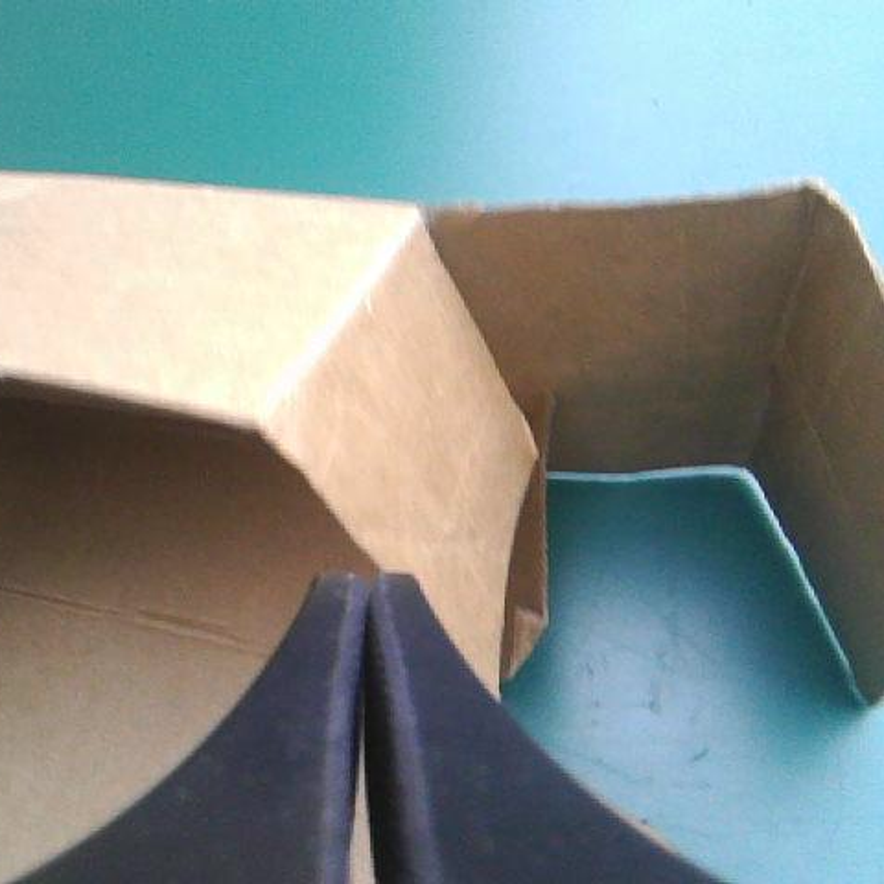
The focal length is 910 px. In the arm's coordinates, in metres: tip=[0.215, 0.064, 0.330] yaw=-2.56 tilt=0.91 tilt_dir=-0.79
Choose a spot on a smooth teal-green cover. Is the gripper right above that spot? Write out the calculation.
Smooth teal-green cover: at (684, 686)
Going straight down, the gripper lands at: (517, 821)
Error right in the image ≈ 0.064 m
Error up in the image ≈ 0.048 m
Image right, in the arm's axes = (cos(yaw), sin(yaw)) = (cos(-2.56), sin(-2.56)) = (-0.836, -0.549)
Image up, in the arm's axes = (-sin(yaw), cos(yaw)) = (0.549, -0.836)
Move = error right × image right + error up × image up = 0.064 × (-0.836, -0.549) + 0.048 × (0.549, -0.836) = (-0.027, -0.075) m
New position = tip + move = (0.215, 0.064) + (-0.027, -0.075) = (0.188, -0.011) m
Length of the move = √((-0.027)² + (-0.075)²) = 0.080 m
Lined up (within 0.02 m)? 0.080 ≥ 0.02, so no
